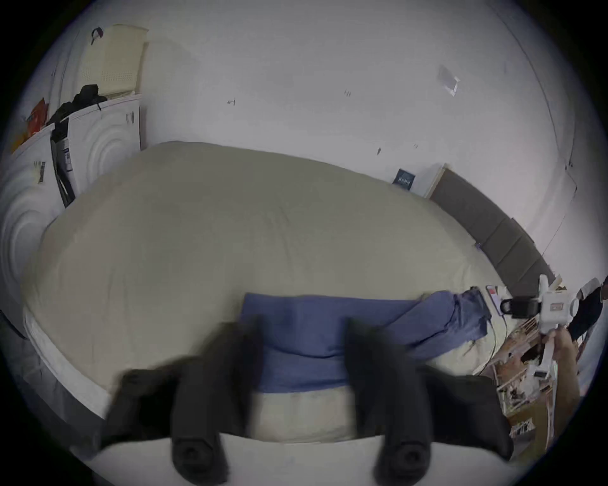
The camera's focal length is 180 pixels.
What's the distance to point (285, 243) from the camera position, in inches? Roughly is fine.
16 in.

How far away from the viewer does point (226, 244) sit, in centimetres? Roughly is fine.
35 cm from the camera.

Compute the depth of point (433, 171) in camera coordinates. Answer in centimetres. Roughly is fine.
Roughly 113 cm from the viewpoint.

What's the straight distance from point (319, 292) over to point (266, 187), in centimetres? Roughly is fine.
Roughly 41 cm.

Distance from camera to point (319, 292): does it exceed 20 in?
No.

